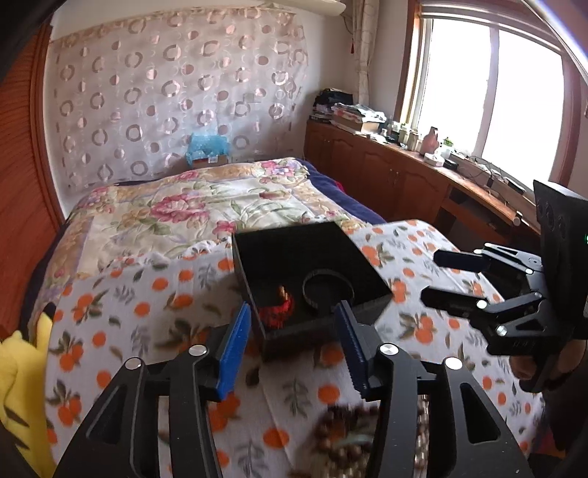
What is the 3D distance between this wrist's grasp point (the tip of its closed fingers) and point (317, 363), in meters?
0.098

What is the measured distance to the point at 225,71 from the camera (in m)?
1.356

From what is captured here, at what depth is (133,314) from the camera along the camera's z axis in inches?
7.81

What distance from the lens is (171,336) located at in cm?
19.1

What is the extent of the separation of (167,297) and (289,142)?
212.5 centimetres

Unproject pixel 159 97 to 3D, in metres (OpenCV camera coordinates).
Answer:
(-1.050, -1.195, 1.230)

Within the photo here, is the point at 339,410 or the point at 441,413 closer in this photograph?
the point at 441,413

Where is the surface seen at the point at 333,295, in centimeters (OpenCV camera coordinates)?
(4.5, 5.2, 25.5)

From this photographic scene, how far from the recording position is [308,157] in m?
2.155

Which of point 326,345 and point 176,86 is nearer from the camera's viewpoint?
point 326,345

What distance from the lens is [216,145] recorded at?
1693 mm

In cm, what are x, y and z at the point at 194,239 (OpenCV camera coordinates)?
(-34.7, -3.9, 74.0)

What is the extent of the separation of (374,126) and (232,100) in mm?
1203

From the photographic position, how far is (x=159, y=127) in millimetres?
1392

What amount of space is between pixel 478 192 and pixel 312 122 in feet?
5.265

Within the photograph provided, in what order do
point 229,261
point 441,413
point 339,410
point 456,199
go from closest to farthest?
point 441,413 → point 339,410 → point 229,261 → point 456,199

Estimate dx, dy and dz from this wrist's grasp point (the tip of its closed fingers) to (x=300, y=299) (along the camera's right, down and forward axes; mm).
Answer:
(7, 20, 116)

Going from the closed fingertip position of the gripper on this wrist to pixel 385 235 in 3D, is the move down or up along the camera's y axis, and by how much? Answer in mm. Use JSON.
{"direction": "up", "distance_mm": 60}

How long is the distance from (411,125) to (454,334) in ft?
6.549

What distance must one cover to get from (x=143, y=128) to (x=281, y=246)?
185.5cm

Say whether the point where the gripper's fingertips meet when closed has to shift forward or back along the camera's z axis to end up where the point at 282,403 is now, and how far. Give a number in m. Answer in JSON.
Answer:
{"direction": "forward", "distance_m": 0.030}

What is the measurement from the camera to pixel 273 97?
167.6cm

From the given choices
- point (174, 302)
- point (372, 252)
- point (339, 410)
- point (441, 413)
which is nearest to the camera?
point (441, 413)

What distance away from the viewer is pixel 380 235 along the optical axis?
0.367 meters

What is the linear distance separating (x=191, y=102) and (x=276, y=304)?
74.96 inches

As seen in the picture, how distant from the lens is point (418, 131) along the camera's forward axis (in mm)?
1400

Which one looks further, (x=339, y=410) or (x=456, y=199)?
(x=456, y=199)
